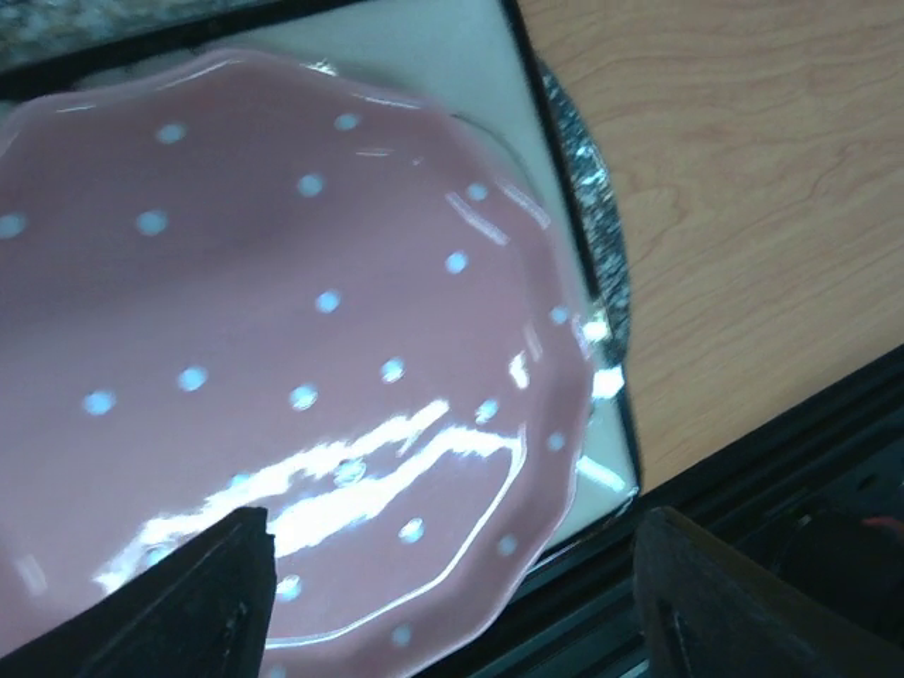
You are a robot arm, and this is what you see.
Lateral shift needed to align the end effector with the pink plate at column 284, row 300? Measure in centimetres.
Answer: left: 5.5 centimetres
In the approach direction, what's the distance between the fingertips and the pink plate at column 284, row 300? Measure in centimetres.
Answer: 9.6 centimetres
